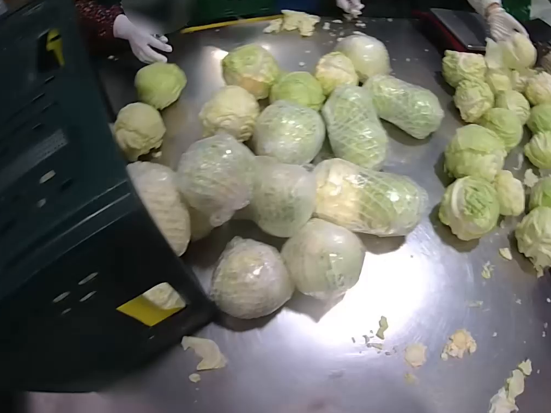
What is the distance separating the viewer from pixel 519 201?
1.861 feet

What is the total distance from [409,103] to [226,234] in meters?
0.463

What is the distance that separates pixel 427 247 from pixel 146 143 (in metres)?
0.598

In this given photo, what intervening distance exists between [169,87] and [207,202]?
0.393 m

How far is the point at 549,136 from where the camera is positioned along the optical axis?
629 mm

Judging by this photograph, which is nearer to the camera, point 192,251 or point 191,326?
point 191,326

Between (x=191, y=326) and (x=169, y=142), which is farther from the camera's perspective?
(x=169, y=142)

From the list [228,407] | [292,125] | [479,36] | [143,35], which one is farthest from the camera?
[479,36]

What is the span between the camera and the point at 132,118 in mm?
633

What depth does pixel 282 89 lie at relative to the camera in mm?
662

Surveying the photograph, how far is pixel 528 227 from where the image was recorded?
52.8cm

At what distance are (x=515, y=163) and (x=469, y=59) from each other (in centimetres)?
30.4

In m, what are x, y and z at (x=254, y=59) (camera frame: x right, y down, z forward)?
(-0.050, -0.310, 0.659)

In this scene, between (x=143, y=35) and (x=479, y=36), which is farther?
(x=479, y=36)

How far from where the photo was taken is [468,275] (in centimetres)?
55.8

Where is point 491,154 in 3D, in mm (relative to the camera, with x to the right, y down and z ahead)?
(430, -111, 566)

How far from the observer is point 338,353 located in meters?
0.505

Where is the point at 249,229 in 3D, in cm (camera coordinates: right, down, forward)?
(-5.1, 4.4, 64.7)

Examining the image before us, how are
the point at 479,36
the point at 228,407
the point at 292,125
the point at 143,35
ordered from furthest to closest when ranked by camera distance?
the point at 479,36, the point at 143,35, the point at 292,125, the point at 228,407

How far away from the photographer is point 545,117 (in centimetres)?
69.4

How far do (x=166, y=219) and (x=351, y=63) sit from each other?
538 mm

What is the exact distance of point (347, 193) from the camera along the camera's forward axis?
0.544 metres

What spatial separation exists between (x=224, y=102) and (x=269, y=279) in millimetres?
357
